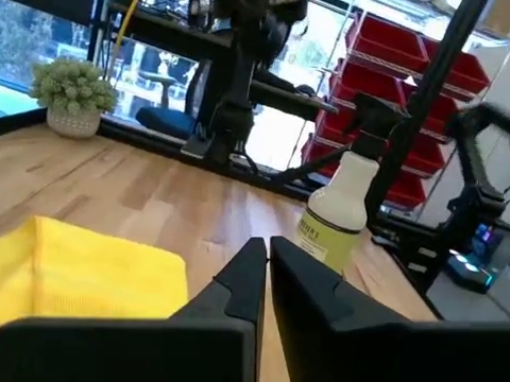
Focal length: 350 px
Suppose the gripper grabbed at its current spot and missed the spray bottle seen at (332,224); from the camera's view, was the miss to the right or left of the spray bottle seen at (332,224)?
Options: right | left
left
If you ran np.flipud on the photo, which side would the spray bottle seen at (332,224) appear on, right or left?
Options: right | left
right
